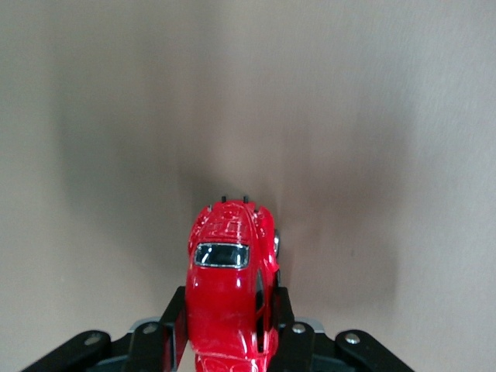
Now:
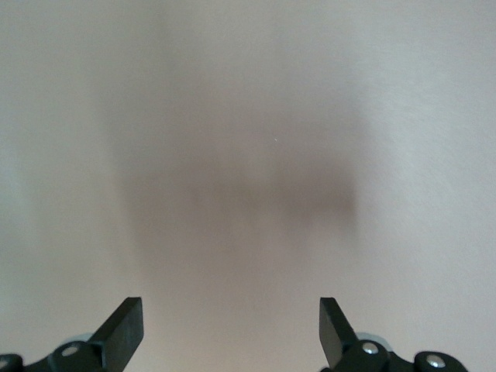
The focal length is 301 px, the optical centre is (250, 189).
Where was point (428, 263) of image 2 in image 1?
out of view
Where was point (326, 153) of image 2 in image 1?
out of view
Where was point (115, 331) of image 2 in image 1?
on the gripper
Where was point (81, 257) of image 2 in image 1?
[59, 114]
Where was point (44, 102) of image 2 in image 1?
out of view
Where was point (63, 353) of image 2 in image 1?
on the gripper
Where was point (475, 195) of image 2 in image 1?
out of view
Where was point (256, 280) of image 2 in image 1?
[382, 175]
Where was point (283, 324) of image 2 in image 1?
[414, 268]
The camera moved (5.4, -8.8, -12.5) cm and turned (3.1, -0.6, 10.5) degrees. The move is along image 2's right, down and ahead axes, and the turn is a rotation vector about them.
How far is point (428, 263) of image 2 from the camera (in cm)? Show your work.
Match in image 1: out of view, so can't triangulate
Estimated depth ≈ 21.3 cm
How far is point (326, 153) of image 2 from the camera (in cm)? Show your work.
Match in image 1: out of view, so can't triangulate
Estimated depth ≈ 22.0 cm
